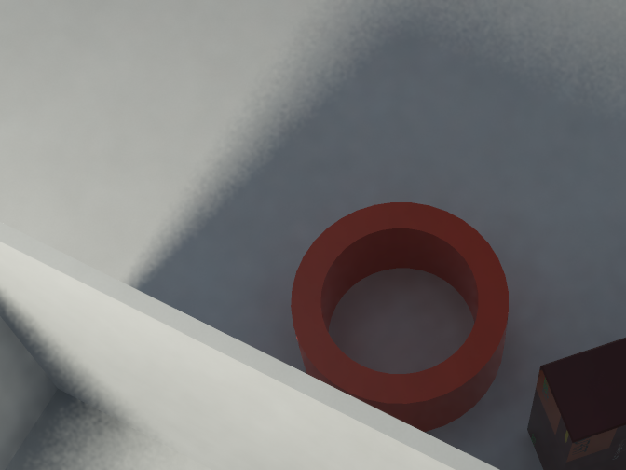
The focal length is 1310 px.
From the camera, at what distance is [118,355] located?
529 millimetres

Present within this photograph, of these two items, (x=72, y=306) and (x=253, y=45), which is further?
(x=253, y=45)

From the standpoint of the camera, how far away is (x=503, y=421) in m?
0.649

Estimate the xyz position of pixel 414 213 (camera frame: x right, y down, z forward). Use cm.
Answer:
(5.0, -1.1, 64.9)

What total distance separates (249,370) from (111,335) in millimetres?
83

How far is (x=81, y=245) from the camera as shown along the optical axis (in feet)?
2.333

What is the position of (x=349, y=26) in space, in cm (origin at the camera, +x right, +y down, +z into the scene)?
(2.1, -12.0, 75.8)

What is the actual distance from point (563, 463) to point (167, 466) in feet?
0.645

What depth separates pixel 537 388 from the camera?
0.584 meters

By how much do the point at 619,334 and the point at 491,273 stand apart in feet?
0.271

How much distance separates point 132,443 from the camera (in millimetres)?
657

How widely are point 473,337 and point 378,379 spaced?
0.049 m

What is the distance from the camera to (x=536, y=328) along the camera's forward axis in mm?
668

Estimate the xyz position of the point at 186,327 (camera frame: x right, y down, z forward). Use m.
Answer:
(-0.043, 0.031, 0.446)

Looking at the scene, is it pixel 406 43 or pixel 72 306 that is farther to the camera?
pixel 406 43

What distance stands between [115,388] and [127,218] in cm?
14.6

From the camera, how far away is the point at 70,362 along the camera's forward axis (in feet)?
1.951

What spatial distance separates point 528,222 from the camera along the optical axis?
0.694 m

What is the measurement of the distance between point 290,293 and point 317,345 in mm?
70

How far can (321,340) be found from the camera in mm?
624
